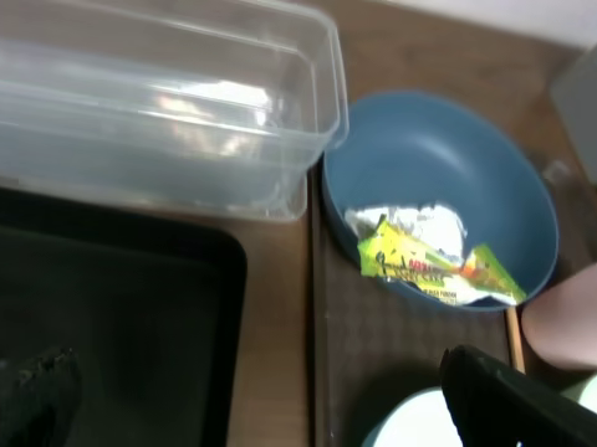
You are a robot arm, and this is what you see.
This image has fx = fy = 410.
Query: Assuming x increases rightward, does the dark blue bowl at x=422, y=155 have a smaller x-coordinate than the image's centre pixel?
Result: no
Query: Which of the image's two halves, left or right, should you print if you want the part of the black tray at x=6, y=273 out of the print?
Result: right
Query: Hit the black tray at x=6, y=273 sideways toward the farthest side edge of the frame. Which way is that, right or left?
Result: right
